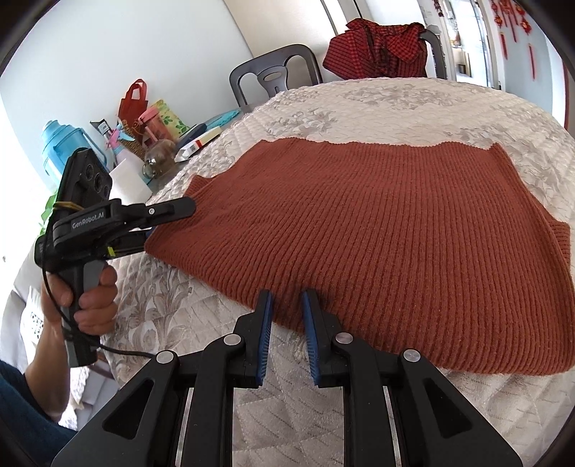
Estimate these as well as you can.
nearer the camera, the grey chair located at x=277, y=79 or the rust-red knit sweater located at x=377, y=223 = The rust-red knit sweater
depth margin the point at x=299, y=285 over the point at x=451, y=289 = 0.038m
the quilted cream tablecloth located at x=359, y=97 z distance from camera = 0.375m
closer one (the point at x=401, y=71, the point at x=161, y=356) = The point at x=161, y=356
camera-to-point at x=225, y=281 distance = 0.152m
